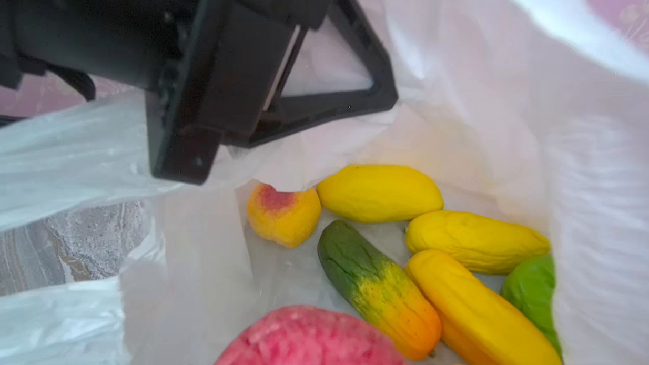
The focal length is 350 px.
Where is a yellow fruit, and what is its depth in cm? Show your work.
Location: (370, 193)
Opposite edges: (379, 165), (379, 222)
Apparent span = 222 − 165 = 57 px
Physical span ≈ 5.1 cm
Depth = focal length × physical span ÷ apparent span = 350 × 5.1 ÷ 57 = 31.3 cm
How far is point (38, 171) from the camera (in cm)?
10.5
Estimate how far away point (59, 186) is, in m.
0.107
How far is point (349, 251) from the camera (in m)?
0.303
